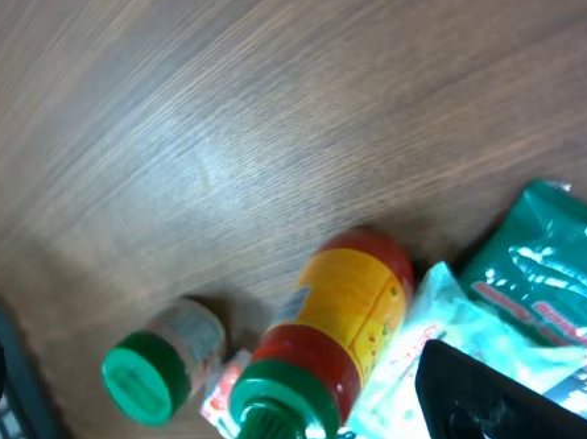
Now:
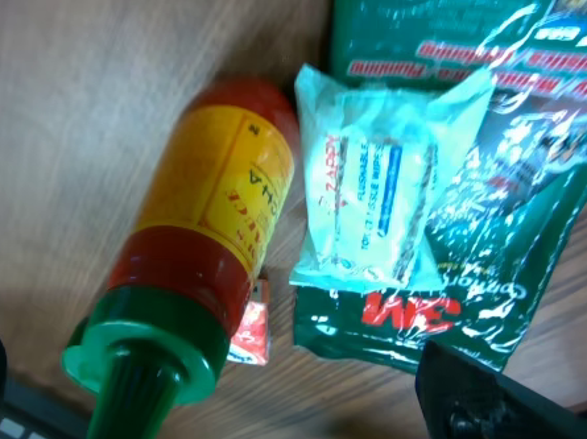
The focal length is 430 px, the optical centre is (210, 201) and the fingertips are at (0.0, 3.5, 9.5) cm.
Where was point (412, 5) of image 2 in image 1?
[551, 275]
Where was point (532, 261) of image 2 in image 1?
out of view
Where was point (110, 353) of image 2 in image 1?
[257, 402]
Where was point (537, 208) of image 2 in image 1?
out of view
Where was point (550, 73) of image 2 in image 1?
out of view
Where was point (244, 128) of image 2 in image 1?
[388, 287]
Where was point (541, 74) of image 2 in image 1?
out of view
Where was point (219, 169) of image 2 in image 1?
[368, 311]
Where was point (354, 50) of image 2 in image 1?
[489, 276]
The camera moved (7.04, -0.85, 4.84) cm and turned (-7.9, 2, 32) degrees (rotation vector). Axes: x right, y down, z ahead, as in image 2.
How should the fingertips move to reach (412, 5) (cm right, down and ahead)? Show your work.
In image 1: (551, 275)
Lens distortion: small
With the camera's turn undone = (551, 275) rotated by (7.9, -2, -32) degrees = (505, 32)
Parallax in x = 505 - 412 = 93 px
Pixels from centre = 505 - 210 = 295 px
Depth = (focal length · move right - pixels from centre · move ahead) / parallax = (430 · 7.04 - 295 · 4.84) / 93 = (3027.2 - 1427.8) / 93 = 1599.4 / 93 = 17.2 cm
Right of the camera = (x - centre x) · depth / focal length = (412 - 210) · 17.2 / 430 = 8.1 cm
Down from the camera = (y - centre y) · depth / focal length = (5 - 201) · 17.2 / 430 = -7.8 cm
Offset = (right, down, depth) - fingertips = (8.1, -7.8, 17.2) - (0.0, 3.5, 9.5) = (8.1, -11.3, 7.7) cm
Between the fingers? no
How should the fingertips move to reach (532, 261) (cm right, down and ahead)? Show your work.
In image 1: out of view, so can't triangulate
Depth ≈ 22.7 cm
Right of the camera ≈ 17.2 cm
Down from the camera ≈ 3.2 cm
Offset = (right, down, depth) - fingertips = (17.2, 3.2, 22.7) - (0.0, 3.5, 9.5) = (17.2, -0.3, 13.2) cm
Between the fingers? no
